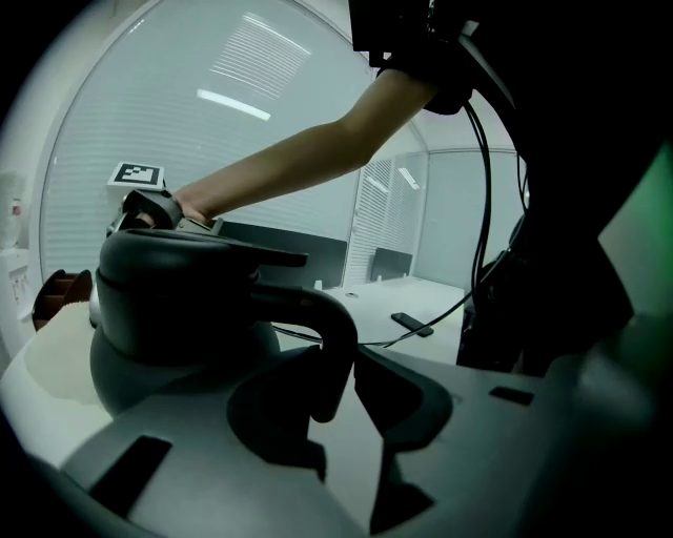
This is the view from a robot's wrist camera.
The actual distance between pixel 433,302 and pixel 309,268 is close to 26.0 inches.
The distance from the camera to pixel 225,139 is 13.6 inches.
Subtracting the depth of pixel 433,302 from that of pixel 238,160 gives -14.2 inches.
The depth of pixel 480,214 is 49.2 inches.
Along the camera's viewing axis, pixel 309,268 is 25.7 inches out.
